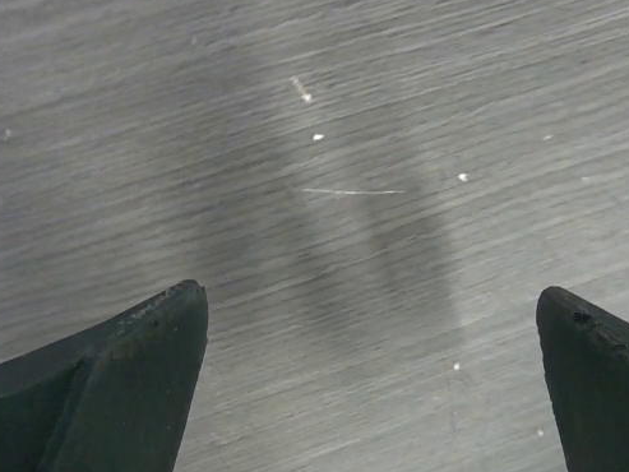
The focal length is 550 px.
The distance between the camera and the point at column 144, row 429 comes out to 5 inches.
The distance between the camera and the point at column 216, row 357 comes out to 8 inches.
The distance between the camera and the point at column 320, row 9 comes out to 8 inches.
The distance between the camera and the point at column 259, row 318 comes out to 8 inches.
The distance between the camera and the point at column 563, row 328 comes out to 5 inches.
